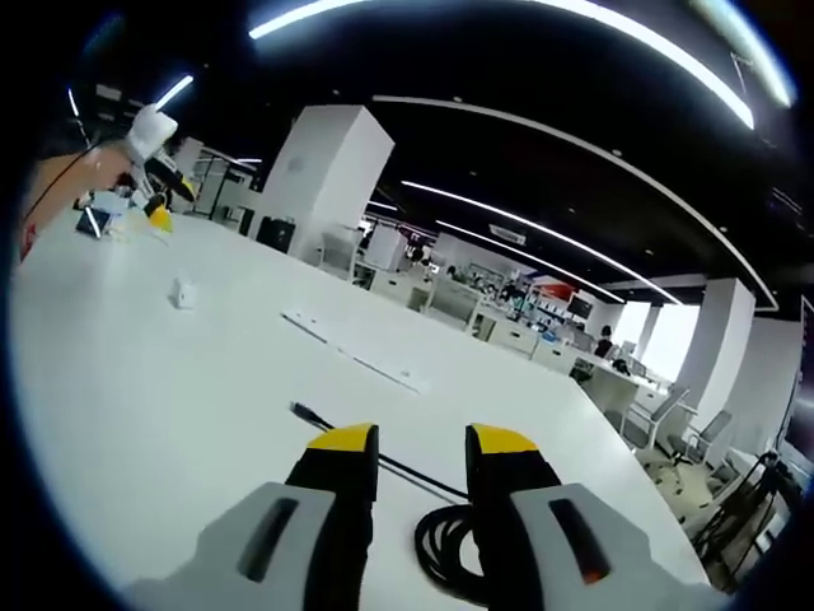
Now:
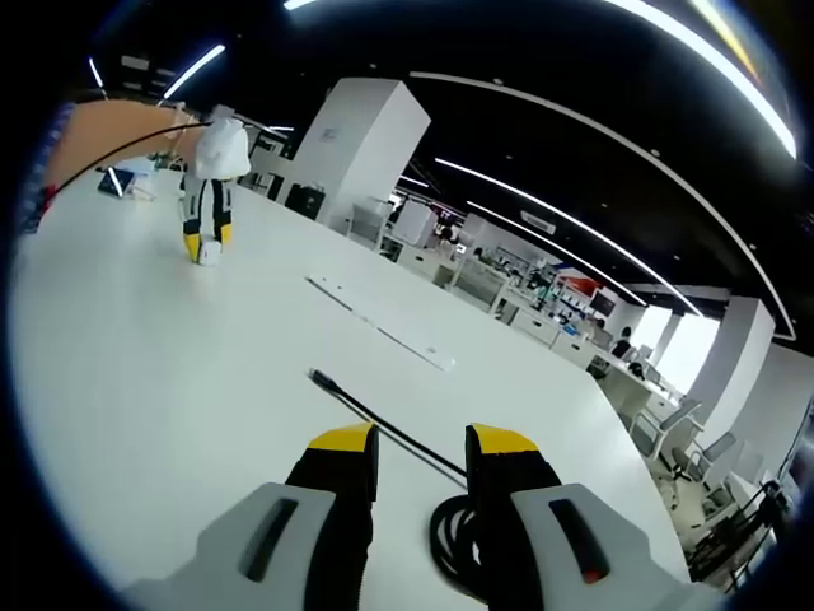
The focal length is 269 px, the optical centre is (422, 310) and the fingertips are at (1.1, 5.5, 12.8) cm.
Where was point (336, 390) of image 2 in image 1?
[317, 419]
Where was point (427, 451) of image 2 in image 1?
[407, 469]
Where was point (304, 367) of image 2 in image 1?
[285, 401]
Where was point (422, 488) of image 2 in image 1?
[404, 502]
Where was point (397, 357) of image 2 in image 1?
[373, 384]
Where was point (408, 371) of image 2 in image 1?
[385, 396]
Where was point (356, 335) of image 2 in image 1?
[333, 366]
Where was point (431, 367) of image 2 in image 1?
[408, 390]
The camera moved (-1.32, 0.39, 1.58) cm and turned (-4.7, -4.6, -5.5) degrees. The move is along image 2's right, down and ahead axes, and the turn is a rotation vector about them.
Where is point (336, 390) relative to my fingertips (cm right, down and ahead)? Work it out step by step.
In image 1: (317, 419)
Lens distortion: too large to triangulate
Estimated depth ~ 22.9 cm
Right of the camera ~ -7.8 cm
Down from the camera ~ 7.3 cm
From the fingertips = (right, down, depth) - fingertips = (-7.8, 7.3, 22.9) - (1.1, 5.5, 12.8) = (-8.9, 1.8, 10.1) cm
If I closed now, would that point be between the fingertips? no
